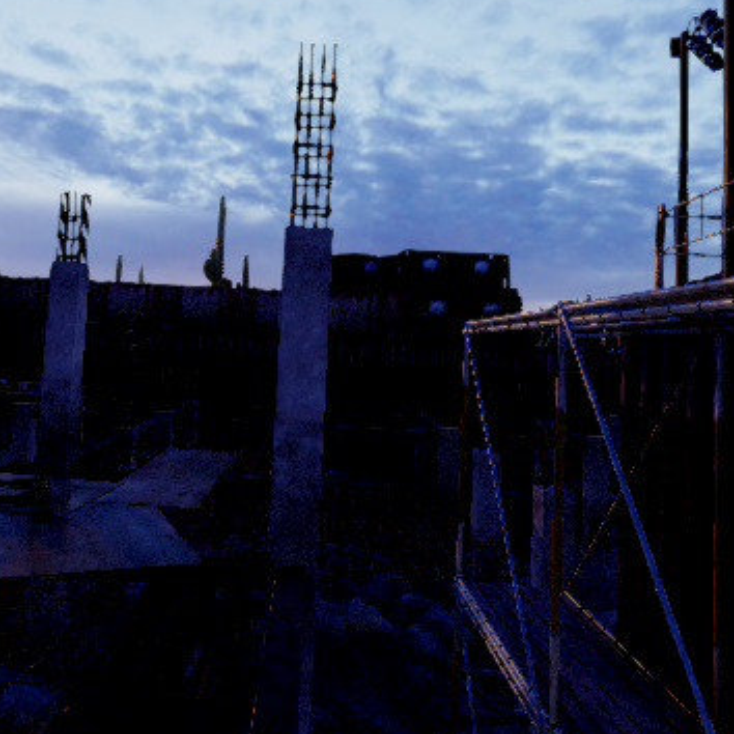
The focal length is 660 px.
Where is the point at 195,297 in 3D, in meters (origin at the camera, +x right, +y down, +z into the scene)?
(-9.31, -3.80, 34.59)

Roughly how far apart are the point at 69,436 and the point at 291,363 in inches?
280

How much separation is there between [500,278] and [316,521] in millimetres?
32087

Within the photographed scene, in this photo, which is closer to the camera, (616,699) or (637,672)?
(616,699)

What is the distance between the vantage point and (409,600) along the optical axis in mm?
17533

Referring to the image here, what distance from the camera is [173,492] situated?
1135cm

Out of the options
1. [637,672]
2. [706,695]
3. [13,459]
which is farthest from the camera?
[13,459]

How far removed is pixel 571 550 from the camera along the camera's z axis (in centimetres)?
1375

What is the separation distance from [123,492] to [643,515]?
7.77 meters

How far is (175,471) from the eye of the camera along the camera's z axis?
1314 cm

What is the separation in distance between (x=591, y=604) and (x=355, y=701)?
9.70m

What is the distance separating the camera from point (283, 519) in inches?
325

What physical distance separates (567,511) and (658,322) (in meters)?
6.61

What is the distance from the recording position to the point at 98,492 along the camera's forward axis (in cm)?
1071

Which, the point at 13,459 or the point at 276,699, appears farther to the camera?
the point at 13,459

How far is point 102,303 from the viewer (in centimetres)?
3417

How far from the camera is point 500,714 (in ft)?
42.9

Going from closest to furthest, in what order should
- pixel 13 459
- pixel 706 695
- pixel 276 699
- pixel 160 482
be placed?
pixel 276 699, pixel 706 695, pixel 160 482, pixel 13 459

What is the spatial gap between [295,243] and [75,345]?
6.98 meters

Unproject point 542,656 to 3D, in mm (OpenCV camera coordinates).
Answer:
(1953, 3302, 8429)

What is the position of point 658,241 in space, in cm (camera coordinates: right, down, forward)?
(375, -170, 916)

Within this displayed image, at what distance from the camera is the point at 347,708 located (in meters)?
12.5

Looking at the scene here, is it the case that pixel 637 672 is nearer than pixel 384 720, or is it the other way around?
pixel 637 672
